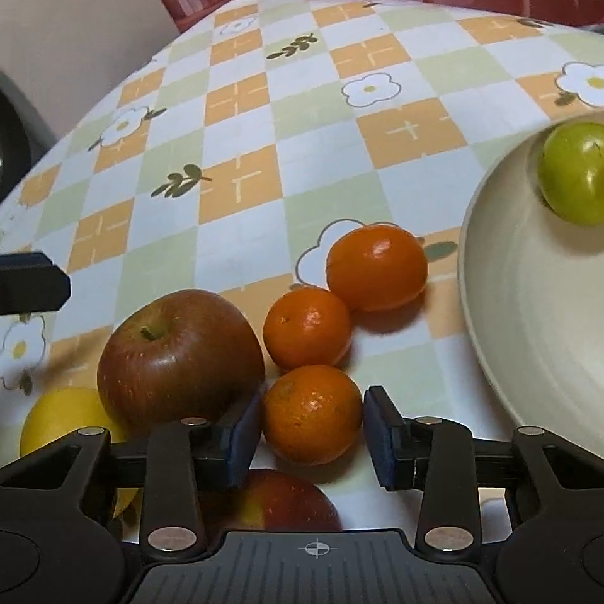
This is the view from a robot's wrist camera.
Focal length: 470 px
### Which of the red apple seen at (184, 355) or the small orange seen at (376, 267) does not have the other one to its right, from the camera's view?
The small orange.

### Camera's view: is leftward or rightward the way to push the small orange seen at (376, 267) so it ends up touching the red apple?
Leftward.

